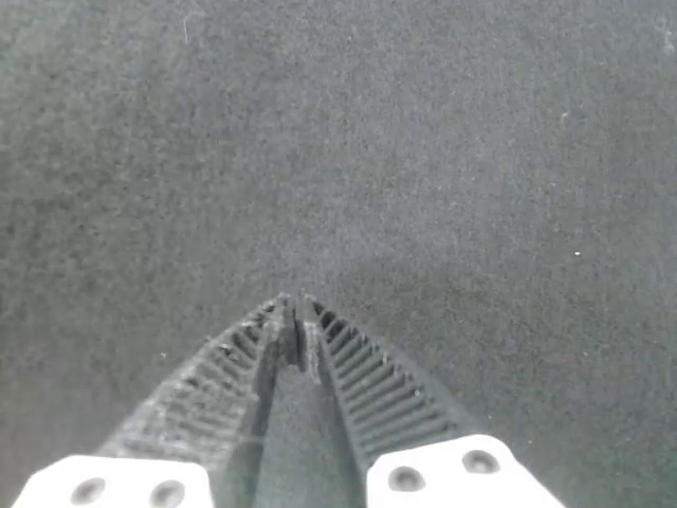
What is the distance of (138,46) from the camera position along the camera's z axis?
0.16m

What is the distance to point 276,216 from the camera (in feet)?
0.51

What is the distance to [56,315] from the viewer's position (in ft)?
0.48

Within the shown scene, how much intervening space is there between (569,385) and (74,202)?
16.6 centimetres

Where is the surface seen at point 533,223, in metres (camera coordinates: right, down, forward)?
(0.066, -0.007, 0.158)

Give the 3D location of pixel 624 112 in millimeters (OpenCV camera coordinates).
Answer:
(99, -46, 164)

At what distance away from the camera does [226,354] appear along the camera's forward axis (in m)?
0.10

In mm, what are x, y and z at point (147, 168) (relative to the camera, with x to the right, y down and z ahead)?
(-59, -25, 154)

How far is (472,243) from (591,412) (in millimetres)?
64

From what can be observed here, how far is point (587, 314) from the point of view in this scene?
15.6 centimetres

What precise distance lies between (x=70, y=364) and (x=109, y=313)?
0.73 inches

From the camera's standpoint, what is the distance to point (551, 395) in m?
0.15

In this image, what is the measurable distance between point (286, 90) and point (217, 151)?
0.03 m

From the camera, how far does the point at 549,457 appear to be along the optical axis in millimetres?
150

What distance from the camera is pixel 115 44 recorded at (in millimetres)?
158

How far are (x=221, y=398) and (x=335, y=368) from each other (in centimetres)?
2.4

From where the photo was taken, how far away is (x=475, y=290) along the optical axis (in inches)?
6.09

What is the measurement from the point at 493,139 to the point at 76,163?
13.5cm
